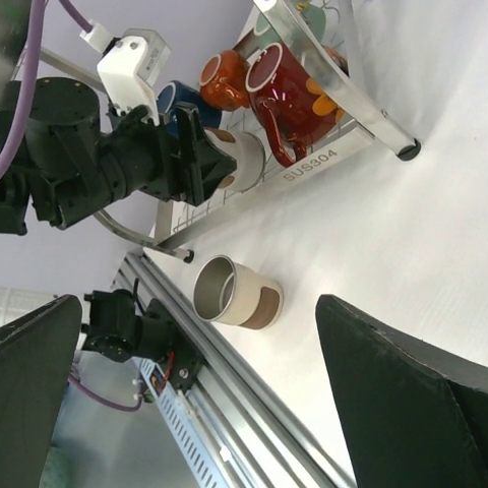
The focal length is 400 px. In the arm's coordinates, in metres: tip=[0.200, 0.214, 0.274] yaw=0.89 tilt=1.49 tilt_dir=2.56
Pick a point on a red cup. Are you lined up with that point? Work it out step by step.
Red cup: at (294, 111)
Spot straight below the gripper: (480, 397)
Gap right in the image ≈ -0.041 m
Gap up in the image ≈ 0.275 m
Image right, in the arm's axes = (cos(yaw), sin(yaw)) = (cos(0.89), sin(0.89)) = (0.629, 0.777)
Image up, in the arm's axes = (-sin(yaw), cos(yaw)) = (-0.777, 0.629)
Move = gap right * image right + gap up * image up = -0.041 * (0.629, 0.777) + 0.275 * (-0.777, 0.629) = (-0.239, 0.141) m
New position = tip + move = (0.200, 0.214) + (-0.239, 0.141) = (-0.039, 0.355) m
Length of the move = sqrt((-0.239)^2 + 0.141^2) = 0.277 m
Lined up (within 0.02 m)? 0.277 >= 0.02, so no
